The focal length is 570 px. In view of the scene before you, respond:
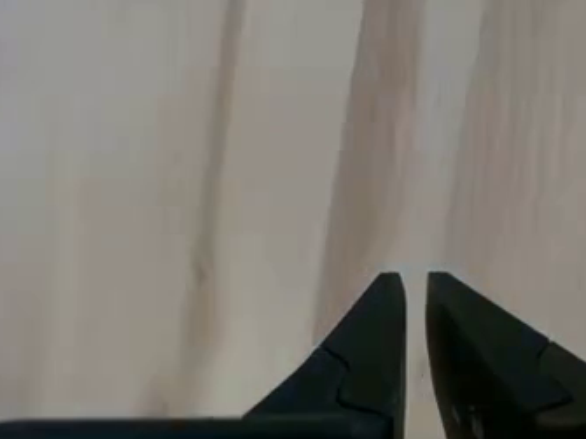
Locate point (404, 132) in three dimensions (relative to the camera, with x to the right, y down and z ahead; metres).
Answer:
(0.042, -0.032, 0.204)

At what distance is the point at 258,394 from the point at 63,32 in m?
0.142

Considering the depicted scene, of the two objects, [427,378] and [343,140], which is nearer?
[343,140]

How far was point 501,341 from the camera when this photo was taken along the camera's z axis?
0.241 ft

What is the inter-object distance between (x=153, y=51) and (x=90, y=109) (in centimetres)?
2.8

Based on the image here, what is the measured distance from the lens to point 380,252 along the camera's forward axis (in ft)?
0.698

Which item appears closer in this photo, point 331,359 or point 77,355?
point 331,359

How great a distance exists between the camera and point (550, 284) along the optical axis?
0.738 feet

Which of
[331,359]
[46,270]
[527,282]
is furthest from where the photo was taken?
[527,282]

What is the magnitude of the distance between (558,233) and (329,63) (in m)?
0.116

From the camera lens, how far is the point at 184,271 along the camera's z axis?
0.671 feet

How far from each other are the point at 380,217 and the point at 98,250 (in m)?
0.099

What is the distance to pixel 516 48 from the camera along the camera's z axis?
20.4 centimetres

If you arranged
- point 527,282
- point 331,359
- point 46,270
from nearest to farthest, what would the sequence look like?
point 331,359 → point 46,270 → point 527,282

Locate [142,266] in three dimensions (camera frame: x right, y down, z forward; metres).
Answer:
(-0.051, 0.016, 0.202)

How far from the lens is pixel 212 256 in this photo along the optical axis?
0.205 meters

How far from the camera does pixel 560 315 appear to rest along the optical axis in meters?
0.229

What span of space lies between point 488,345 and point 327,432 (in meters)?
0.044

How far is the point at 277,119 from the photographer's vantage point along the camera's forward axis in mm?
198

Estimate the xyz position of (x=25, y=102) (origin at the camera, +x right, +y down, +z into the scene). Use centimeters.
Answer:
(-8.4, -3.7, 18.7)

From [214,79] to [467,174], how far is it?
0.326 feet

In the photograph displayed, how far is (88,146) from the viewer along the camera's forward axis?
0.192m
